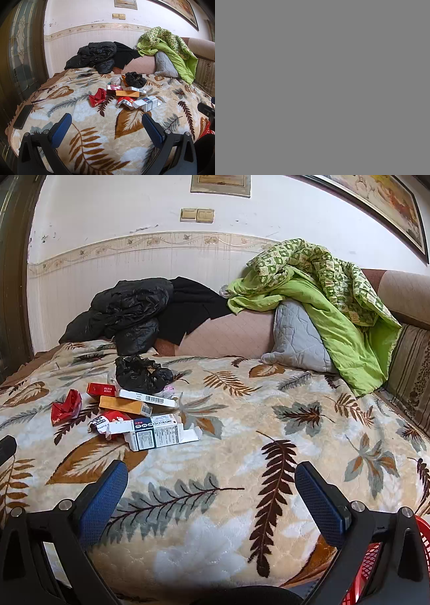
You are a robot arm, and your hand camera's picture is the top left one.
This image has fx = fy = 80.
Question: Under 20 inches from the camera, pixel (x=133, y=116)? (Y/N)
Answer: Y.

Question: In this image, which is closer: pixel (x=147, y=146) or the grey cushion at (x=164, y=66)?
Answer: Pixel (x=147, y=146).

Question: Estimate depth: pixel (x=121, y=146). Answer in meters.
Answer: 0.165 meters.

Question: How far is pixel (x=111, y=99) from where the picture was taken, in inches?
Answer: 14.1 inches.

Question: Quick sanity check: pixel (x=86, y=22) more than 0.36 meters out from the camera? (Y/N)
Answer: Y.

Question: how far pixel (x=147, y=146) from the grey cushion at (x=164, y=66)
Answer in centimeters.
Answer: 74.0 centimeters.

